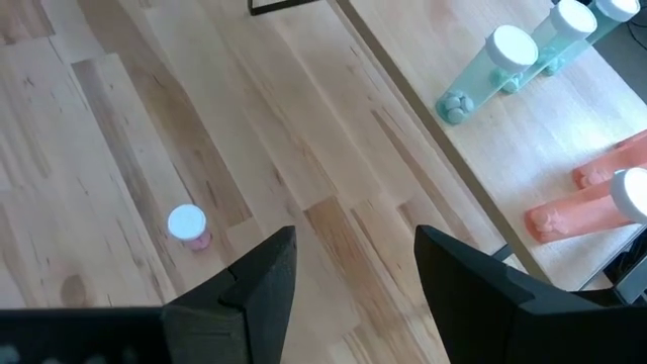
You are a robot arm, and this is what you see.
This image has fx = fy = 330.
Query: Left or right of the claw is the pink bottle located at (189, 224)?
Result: left
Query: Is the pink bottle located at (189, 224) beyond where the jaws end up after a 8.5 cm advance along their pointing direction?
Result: Yes
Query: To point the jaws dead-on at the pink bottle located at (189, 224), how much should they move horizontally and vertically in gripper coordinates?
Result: Left: 11.5 cm, down: 5.8 cm
